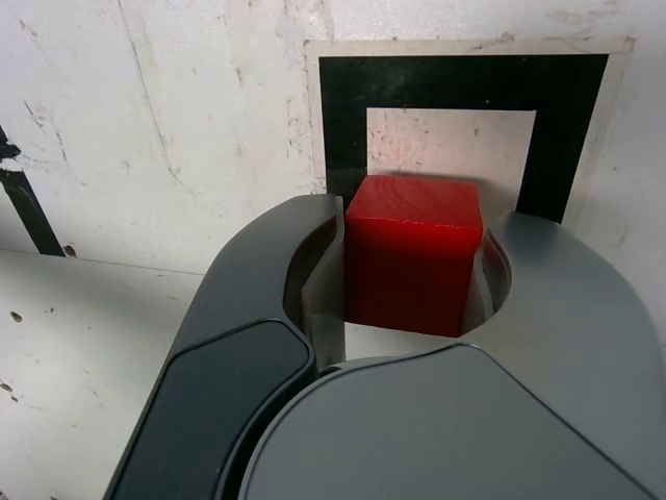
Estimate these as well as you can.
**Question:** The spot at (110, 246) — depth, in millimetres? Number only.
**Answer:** 234

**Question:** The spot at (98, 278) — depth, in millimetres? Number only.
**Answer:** 253

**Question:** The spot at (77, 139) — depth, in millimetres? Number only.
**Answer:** 198

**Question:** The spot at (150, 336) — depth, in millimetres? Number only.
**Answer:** 274

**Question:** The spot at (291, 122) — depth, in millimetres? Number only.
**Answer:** 168

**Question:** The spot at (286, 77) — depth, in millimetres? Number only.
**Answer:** 158

